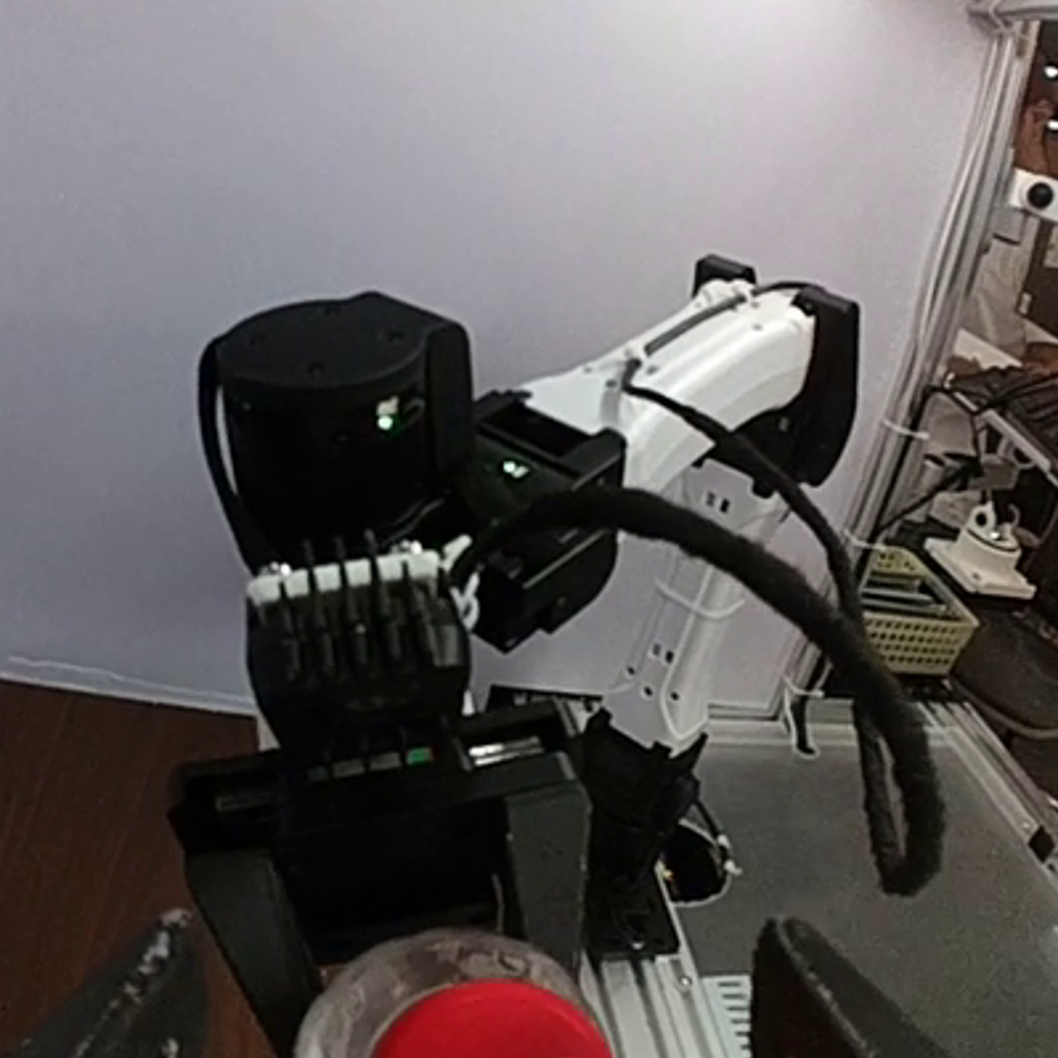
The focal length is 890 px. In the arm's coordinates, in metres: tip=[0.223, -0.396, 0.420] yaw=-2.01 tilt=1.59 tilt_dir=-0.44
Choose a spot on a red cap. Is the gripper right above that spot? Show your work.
Red cap: at (489, 1048)
Spot straight below the gripper: (469, 1004)
Gap right in the image ≈ 0.003 m
Gap up in the image ≈ -0.005 m
Image right, in the arm's axes = (cos(yaw), sin(yaw)) = (cos(-2.01), sin(-2.01)) = (-0.425, -0.905)
Image up, in the arm's axes = (-sin(yaw), cos(yaw)) = (0.905, -0.425)
Move = gap right * image right + gap up * image up = 0.003 * (-0.425, -0.905) + (-0.005) * (0.905, -0.425) = (-0.006, -0.001) m
Goal = tip + move = (0.223, -0.396) + (-0.006, -0.001) = (0.217, -0.397) m
Distance to move = sqrt((-0.006)^2 + (-0.001)^2) = 0.006 m
Lined up (within 0.02 m)? 0.006 < 0.02, so yes
